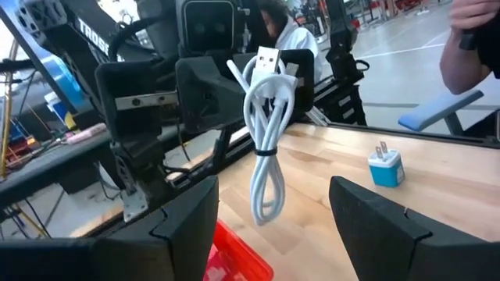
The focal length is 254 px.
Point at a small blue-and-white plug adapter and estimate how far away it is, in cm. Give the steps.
Position in the image: (388, 166)
Opposite edges: (381, 141), (390, 186)
Size in pixels = sqrt((390 - 381)^2 + (186 - 141)^2) = 46 px
Actual size: about 5.8 cm
Depth = focal length * actual size / size in pixels = 254 * 5.8 / 46 = 32.0 cm
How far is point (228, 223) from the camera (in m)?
0.391
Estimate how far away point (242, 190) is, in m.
0.458
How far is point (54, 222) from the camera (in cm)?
299.4
